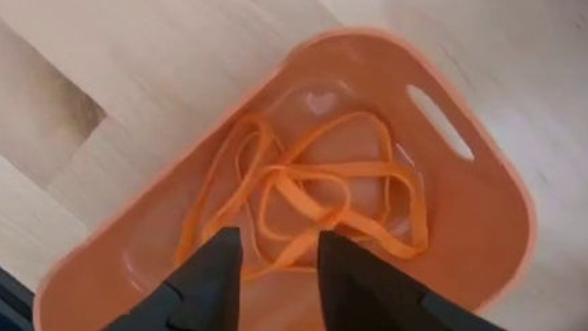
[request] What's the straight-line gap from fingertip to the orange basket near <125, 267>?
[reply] 0.112 m, roughly.
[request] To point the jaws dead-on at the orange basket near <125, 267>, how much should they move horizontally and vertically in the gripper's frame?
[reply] Move 0.062 m to the left and 0.055 m down.
